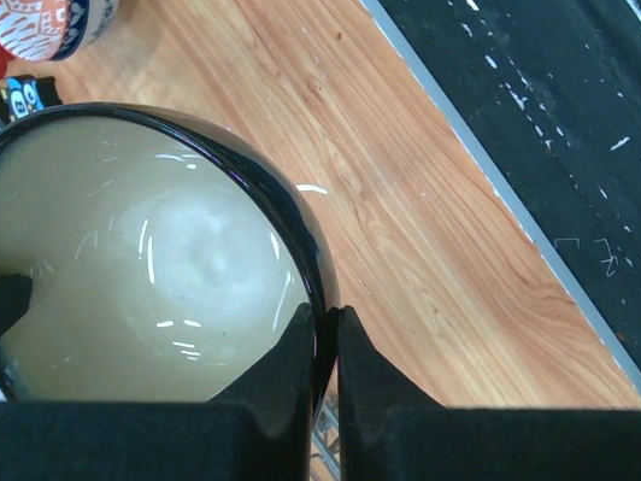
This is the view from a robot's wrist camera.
* **the spot at pixel (430, 259) z-depth (mm):** 319
* **depth to the spot at pixel (516, 99) (mm):** 255
* **farther from lens, the spot at pixel (350, 335) or the spot at pixel (617, 380):** spot at pixel (617, 380)
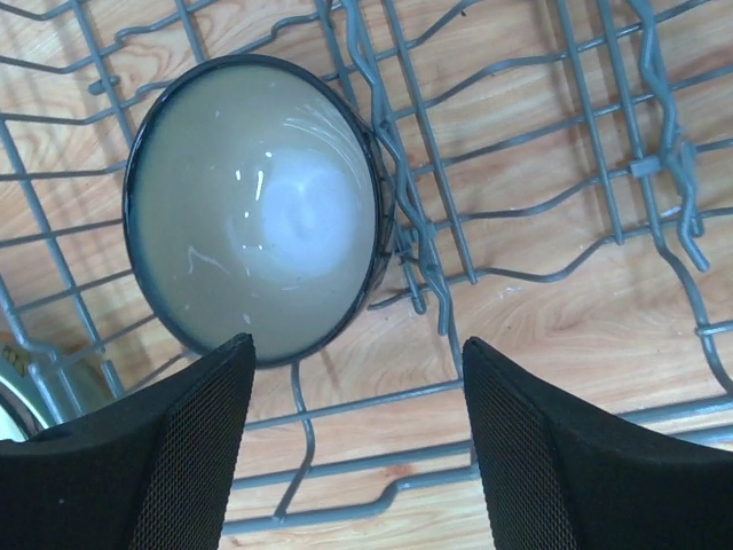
* **the spot at pixel (199, 136) z-depth (mm):** 211
* **depth to the spot at pixel (620, 235) (mm):** 232
* **farther from lens, the spot at pixel (399, 174) or the spot at pixel (217, 375):** spot at pixel (399, 174)
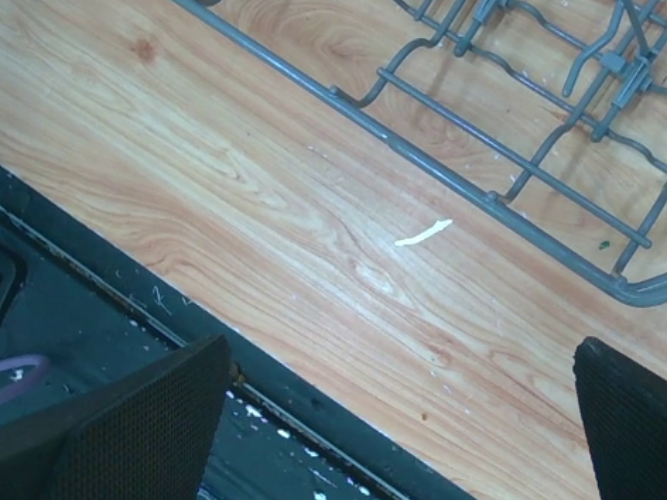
* **the spot at pixel (591, 126) z-depth (mm):** 298
* **depth to the spot at pixel (314, 4) (mm):** 353
* **farther from lens, the spot at pixel (207, 358) or the spot at pixel (551, 99):** spot at pixel (551, 99)
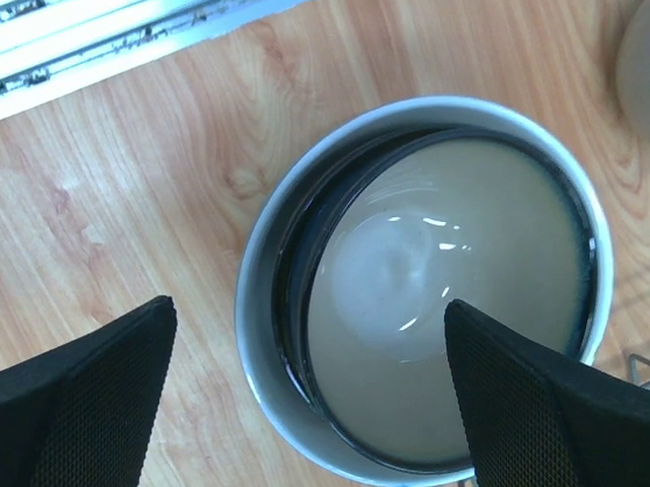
* **the spot at pixel (641, 348) z-depth (mm):** 313
* **depth to the spot at pixel (429, 0) (mm):** 248
* **farther from lens, the spot at pixel (5, 63) or the spot at pixel (6, 473):** spot at pixel (5, 63)
